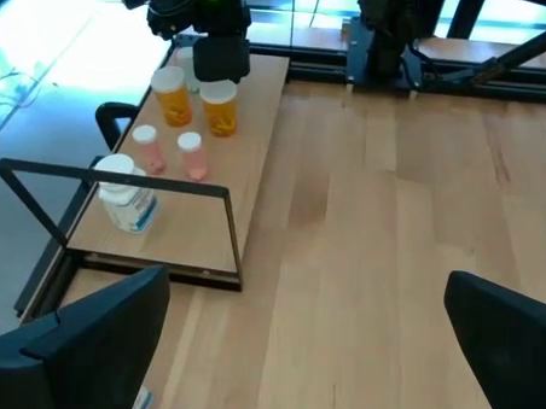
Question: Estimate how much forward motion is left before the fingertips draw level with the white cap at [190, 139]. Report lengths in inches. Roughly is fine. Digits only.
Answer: 14

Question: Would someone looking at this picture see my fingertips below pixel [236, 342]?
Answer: no

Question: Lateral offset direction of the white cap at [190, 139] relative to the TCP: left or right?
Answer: left

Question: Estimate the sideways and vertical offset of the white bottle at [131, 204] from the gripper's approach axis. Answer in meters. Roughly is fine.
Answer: 0.16 to the left / 0.07 down

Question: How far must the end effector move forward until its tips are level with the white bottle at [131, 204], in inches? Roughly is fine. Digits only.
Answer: 11

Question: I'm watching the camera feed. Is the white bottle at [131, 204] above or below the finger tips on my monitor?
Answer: above

